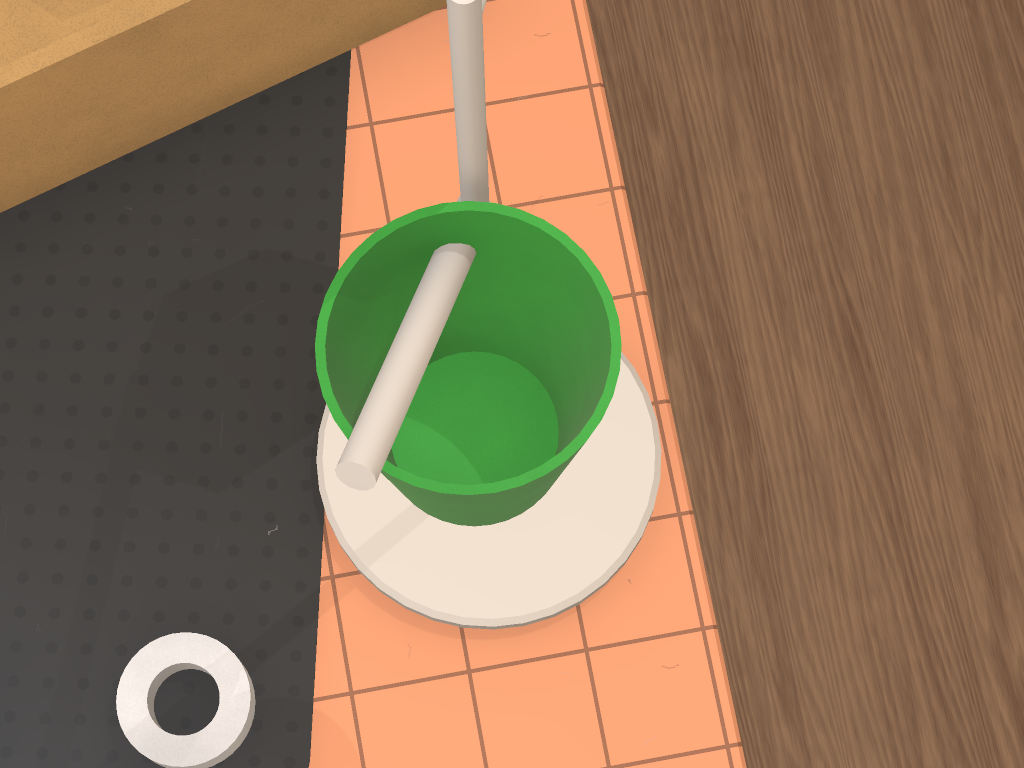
the cup at pixel (487,360) depth estimate:
76.1 cm
depth reading for the surface at (793,110):
205.8 cm
distance the surface at (755,684) to the cup at pixel (487,360):
120.8 cm
sensor-to-surface at (73,52) distance:
96.0 cm
range the surface at (170,216) to the surface at (382,570):
20.3 cm
the surface at (755,684)-the surface at (429,196) closer to camera:
the surface at (429,196)
range the surface at (793,110) to the surface at (429,196):
104.3 cm
sensor-to-surface at (170,216) distance:
106.7 cm
